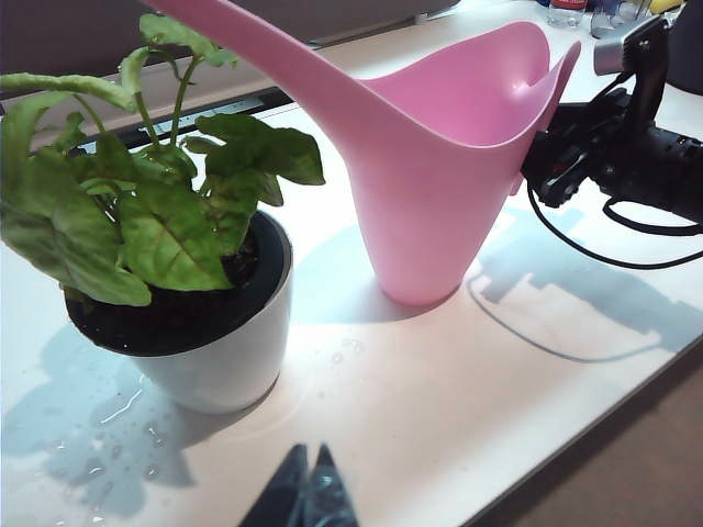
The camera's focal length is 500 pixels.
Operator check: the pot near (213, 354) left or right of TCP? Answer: Left.
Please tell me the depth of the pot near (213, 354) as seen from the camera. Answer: It's 29.4cm away.
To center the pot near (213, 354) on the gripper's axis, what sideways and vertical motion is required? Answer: It's 7.9cm to the left and 10.9cm down in the gripper's frame.
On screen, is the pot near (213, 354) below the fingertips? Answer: No.
